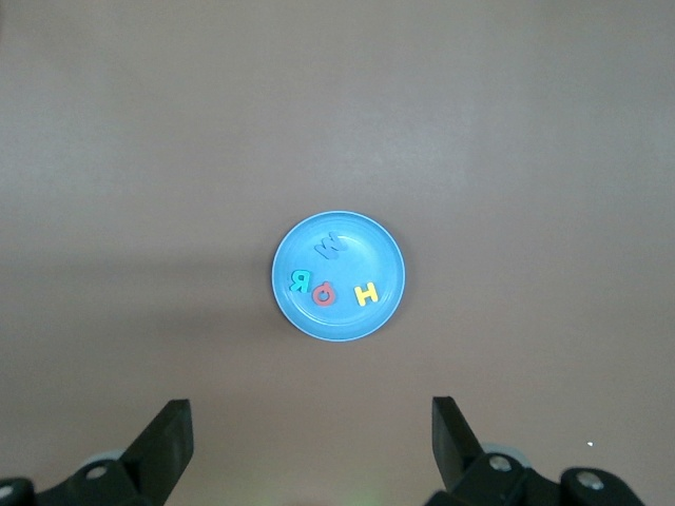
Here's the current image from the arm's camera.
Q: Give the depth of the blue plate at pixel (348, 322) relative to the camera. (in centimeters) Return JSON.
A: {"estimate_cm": 62.5}
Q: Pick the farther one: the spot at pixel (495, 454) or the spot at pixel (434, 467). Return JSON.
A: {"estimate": "spot at pixel (434, 467)"}
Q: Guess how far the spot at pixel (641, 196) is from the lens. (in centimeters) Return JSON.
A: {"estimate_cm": 61.6}
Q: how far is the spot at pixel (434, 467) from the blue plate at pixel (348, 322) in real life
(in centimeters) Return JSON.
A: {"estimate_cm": 29.0}
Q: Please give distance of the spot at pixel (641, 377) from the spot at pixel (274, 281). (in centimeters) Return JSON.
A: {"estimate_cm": 61.0}
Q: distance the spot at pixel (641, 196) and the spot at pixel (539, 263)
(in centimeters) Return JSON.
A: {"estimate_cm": 18.3}
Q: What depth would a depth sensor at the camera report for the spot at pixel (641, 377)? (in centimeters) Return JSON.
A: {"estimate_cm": 65.6}
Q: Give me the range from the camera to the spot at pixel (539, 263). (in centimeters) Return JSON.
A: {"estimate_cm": 62.8}
